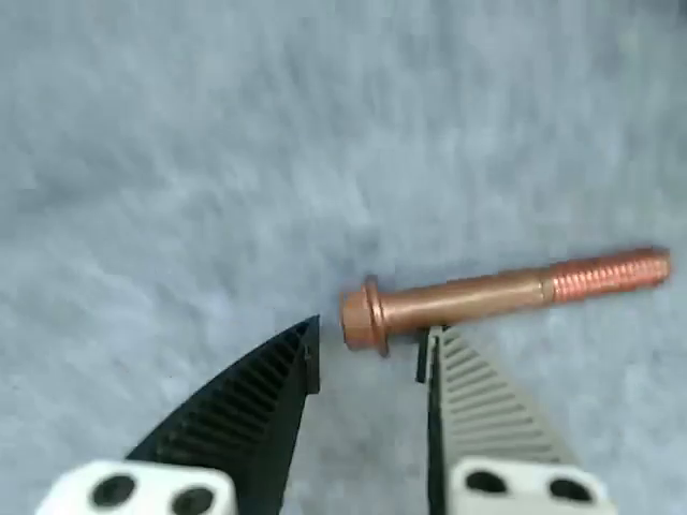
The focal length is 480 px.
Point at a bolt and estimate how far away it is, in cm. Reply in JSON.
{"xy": [506, 294], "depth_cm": 11.5}
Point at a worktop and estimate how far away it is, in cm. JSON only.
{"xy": [216, 161], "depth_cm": 10.6}
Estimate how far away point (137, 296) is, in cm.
12.0
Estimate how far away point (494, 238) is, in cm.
11.3
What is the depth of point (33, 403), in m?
0.134
